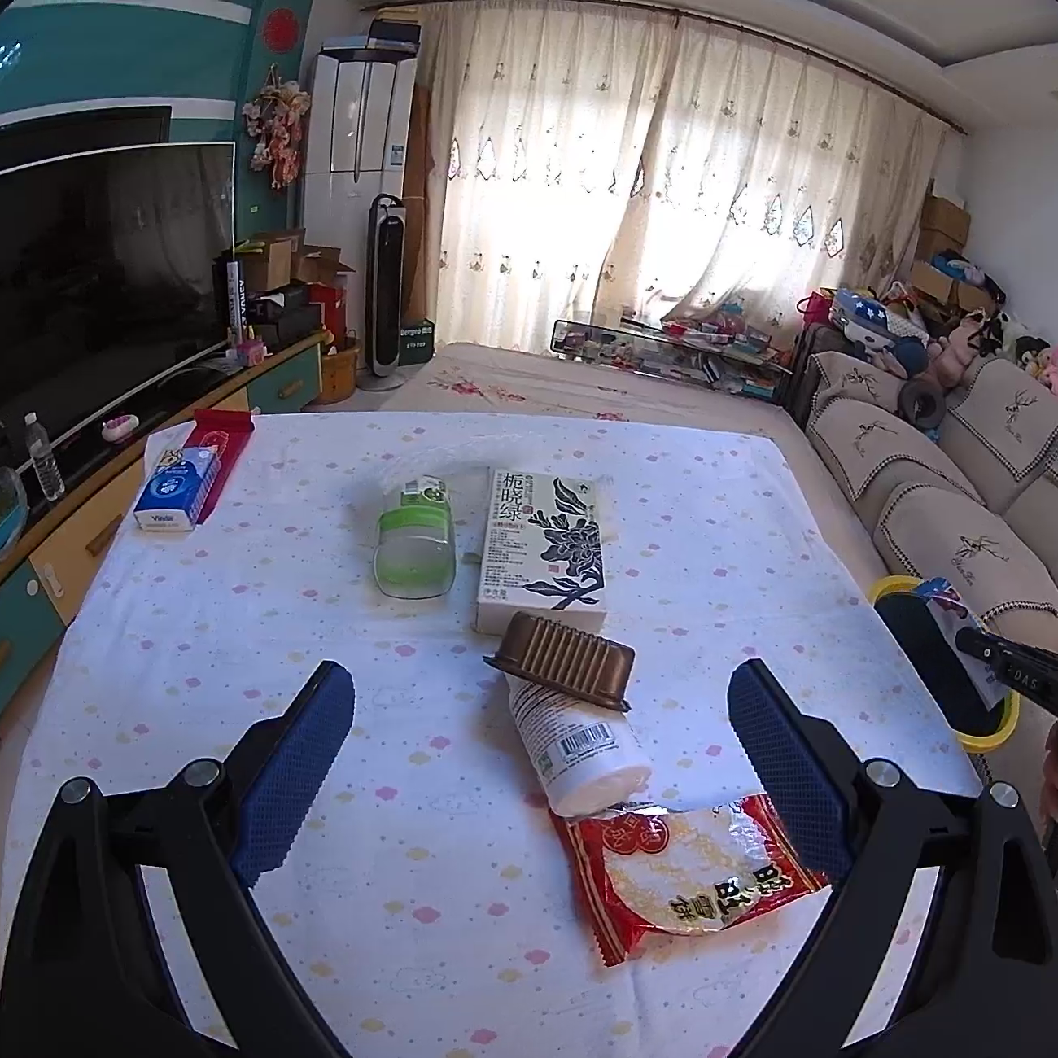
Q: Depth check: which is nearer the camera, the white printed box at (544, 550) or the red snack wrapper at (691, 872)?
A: the red snack wrapper
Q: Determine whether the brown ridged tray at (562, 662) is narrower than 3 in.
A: yes
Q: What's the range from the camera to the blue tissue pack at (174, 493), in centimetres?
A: about 30.7 cm
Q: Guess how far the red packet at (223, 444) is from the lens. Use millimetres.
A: about 382 mm
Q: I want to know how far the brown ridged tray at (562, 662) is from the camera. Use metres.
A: about 0.208 m
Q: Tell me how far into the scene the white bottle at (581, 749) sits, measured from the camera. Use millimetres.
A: about 186 mm
